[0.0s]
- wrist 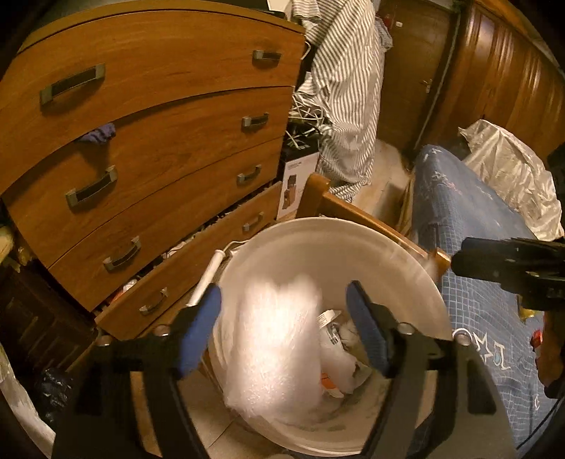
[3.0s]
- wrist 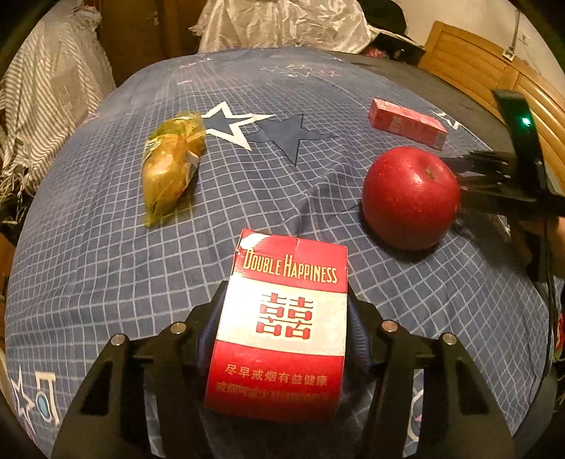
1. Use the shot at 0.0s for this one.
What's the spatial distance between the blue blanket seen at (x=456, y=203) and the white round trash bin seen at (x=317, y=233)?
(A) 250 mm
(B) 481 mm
(B) 481 mm
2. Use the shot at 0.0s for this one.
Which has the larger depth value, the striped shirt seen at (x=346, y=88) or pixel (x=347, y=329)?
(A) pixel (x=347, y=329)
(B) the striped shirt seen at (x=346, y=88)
(B) the striped shirt seen at (x=346, y=88)
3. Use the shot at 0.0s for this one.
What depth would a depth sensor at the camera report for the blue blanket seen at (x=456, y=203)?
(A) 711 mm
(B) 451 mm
(B) 451 mm
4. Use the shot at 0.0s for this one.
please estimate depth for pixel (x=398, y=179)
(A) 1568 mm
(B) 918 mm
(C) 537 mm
(A) 1568 mm
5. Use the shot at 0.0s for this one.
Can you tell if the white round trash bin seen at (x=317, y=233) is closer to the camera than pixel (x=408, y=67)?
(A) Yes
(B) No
(A) Yes
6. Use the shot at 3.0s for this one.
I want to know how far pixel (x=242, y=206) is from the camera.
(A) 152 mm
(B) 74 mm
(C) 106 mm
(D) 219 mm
(A) 152 mm
